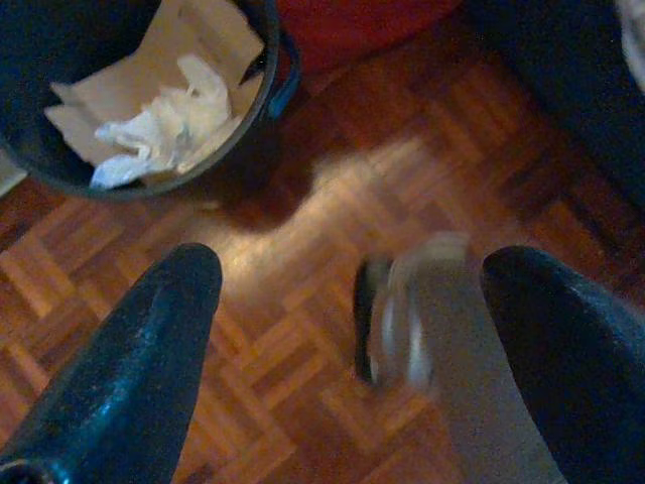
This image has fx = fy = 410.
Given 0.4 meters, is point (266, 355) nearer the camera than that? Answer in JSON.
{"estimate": false}
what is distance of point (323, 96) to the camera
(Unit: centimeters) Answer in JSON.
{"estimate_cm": 63.6}
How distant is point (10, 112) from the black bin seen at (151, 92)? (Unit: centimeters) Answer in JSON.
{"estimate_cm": 15.0}
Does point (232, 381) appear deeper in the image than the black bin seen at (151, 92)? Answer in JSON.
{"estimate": true}
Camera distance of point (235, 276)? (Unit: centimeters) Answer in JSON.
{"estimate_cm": 63.0}
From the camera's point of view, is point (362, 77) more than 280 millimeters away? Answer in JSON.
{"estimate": true}
